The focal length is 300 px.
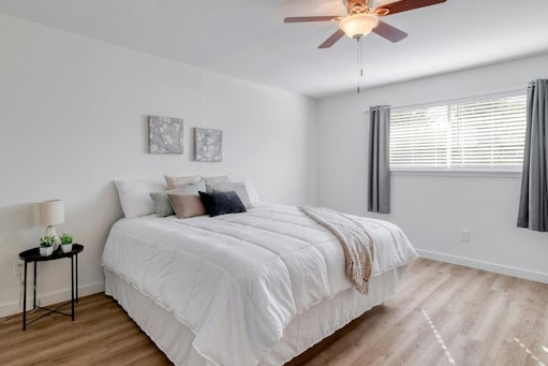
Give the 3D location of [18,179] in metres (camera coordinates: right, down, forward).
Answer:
(-2.19, -0.03, 2.44)

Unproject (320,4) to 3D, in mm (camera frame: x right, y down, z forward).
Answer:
(350, -1379, 2309)

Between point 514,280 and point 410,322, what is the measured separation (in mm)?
1902

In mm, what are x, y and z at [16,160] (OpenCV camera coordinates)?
(-2205, -193, 2423)

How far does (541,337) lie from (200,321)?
2497 millimetres

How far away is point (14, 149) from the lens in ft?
7.91

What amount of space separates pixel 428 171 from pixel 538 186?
1.14 m

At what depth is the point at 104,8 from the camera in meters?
2.26

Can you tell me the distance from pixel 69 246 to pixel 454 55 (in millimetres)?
4333

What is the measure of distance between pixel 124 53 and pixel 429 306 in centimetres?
387

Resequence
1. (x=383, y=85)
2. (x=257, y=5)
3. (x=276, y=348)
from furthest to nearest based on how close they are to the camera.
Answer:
(x=383, y=85) → (x=257, y=5) → (x=276, y=348)

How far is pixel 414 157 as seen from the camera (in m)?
4.52

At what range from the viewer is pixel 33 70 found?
248cm

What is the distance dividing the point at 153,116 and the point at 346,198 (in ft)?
11.1

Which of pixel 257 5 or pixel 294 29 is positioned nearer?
pixel 257 5

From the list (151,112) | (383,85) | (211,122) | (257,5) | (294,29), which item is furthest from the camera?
(383,85)

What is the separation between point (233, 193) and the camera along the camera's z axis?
10.3 feet

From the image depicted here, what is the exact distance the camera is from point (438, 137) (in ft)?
14.1

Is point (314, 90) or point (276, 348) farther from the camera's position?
point (314, 90)

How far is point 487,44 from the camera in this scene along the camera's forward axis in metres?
3.19

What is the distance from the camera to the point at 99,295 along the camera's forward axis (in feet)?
9.53

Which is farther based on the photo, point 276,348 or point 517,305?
point 517,305

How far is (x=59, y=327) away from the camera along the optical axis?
89.9 inches
